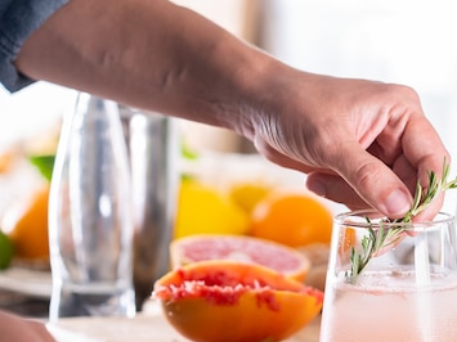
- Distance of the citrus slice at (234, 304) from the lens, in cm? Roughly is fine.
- 123 cm from the camera.
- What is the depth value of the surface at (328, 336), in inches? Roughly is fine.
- 45 in.
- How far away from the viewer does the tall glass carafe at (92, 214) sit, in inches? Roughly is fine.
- Looks like 58 in.
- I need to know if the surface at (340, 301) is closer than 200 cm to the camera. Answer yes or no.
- Yes
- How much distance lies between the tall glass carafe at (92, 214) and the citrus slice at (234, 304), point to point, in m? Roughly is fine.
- Straight line: 0.28 m.
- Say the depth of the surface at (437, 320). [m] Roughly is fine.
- It's 1.13 m away.
